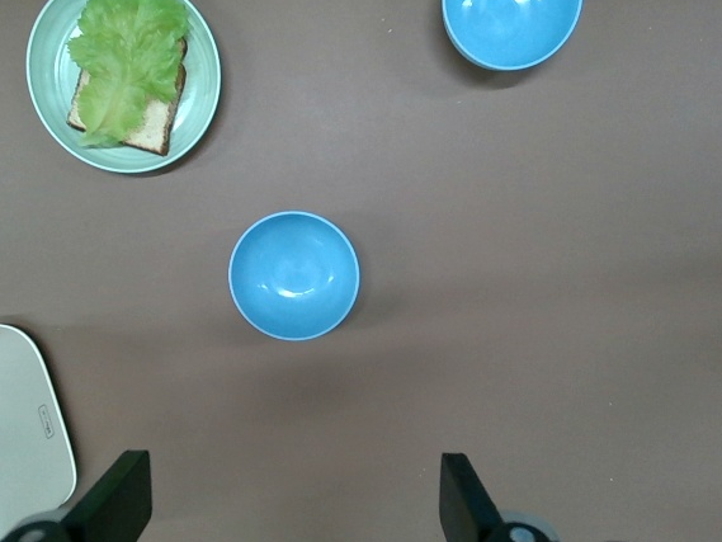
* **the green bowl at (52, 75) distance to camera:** 52.5 centimetres
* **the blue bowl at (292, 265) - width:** 13.8 centimetres
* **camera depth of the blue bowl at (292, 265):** 55.1 centimetres
